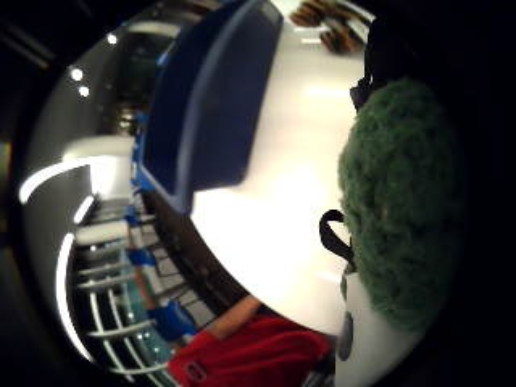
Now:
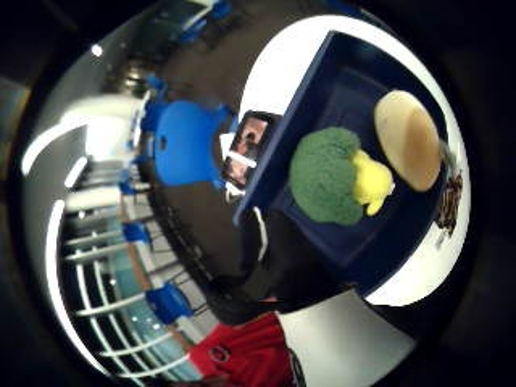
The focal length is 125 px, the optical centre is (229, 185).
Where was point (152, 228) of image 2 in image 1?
[159, 253]
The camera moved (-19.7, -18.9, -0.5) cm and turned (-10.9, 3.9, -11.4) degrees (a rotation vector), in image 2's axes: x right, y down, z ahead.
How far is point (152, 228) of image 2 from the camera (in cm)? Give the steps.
In image 1: (159, 253)
Lens distortion: too large to triangulate
Estimated depth ≈ 211.0 cm
